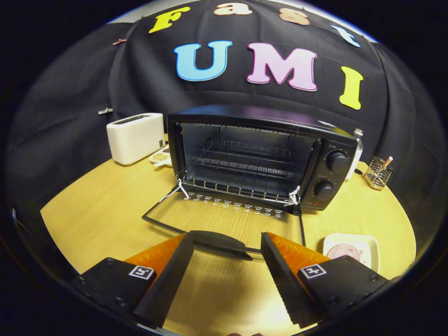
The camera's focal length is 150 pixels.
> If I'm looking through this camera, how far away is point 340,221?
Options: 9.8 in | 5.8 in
9.8 in
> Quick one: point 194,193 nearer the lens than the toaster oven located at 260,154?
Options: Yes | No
Yes
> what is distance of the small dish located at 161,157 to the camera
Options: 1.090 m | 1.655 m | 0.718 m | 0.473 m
0.473 m
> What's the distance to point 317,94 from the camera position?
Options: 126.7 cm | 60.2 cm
60.2 cm
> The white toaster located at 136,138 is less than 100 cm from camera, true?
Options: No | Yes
Yes
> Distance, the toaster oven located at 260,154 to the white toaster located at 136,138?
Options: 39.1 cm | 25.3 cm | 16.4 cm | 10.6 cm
39.1 cm
